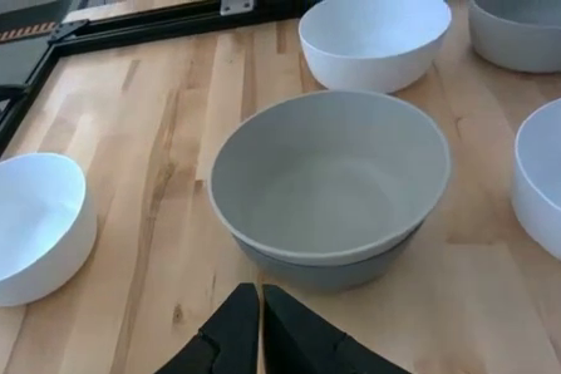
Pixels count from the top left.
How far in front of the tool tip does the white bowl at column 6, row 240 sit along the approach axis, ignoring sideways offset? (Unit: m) ~0.294 m
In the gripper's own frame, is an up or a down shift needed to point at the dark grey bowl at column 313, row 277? down
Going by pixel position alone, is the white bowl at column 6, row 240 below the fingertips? no
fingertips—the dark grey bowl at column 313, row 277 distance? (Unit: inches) ~7.5 in
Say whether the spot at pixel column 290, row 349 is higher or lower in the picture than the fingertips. lower
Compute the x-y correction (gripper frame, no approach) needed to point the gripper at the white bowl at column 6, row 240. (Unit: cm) 23.4 cm to the left, 9.8 cm down
